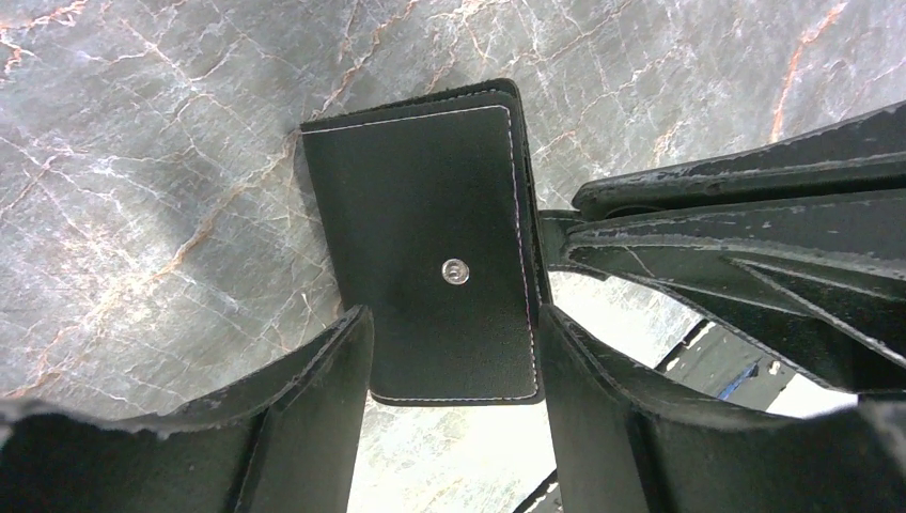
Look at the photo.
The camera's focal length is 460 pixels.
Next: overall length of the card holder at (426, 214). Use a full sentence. The overall length of the card holder at (426, 214) works out to 10.2 cm.
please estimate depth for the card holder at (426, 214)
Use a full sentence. The distance from the camera to the card holder at (426, 214) is 14.1 cm.
